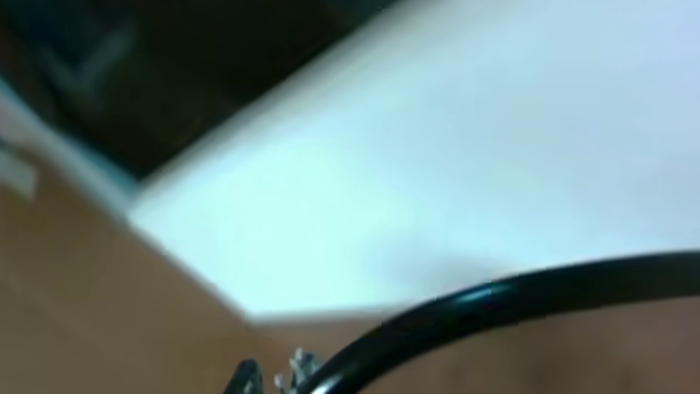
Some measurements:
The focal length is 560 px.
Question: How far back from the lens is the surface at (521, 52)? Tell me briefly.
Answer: The distance between the lens and the surface at (521, 52) is 46.9 centimeters.

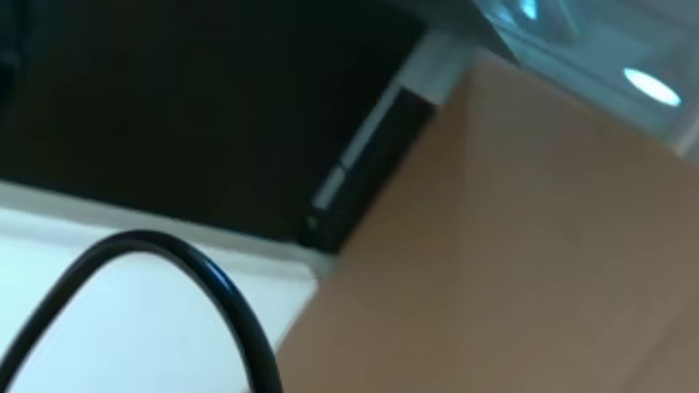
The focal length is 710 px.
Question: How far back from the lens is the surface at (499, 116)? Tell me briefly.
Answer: The distance between the lens and the surface at (499, 116) is 100.0 centimeters.

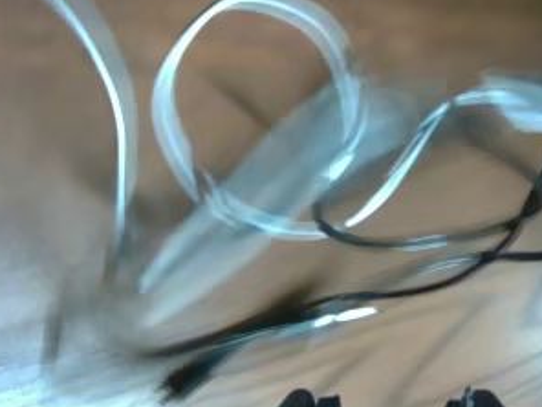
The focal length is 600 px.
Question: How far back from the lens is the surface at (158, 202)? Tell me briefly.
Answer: The distance between the lens and the surface at (158, 202) is 30.3 centimeters.

